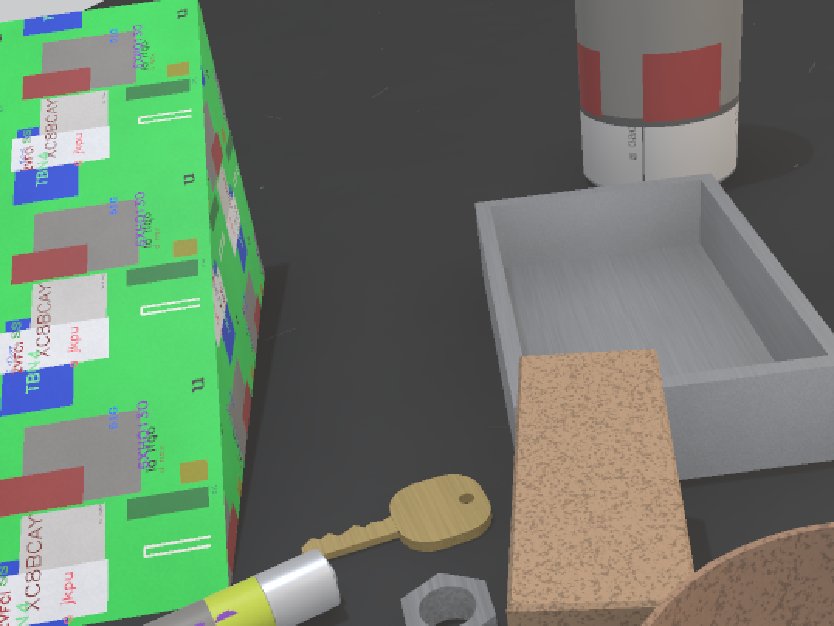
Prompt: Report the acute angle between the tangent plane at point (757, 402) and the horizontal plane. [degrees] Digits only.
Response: 90

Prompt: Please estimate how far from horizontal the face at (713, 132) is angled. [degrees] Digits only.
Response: 90

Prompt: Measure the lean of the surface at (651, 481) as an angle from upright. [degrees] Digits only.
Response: 90

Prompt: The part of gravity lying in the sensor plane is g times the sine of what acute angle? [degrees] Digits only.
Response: 62

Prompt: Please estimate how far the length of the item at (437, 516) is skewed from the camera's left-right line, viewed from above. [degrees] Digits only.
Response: 17

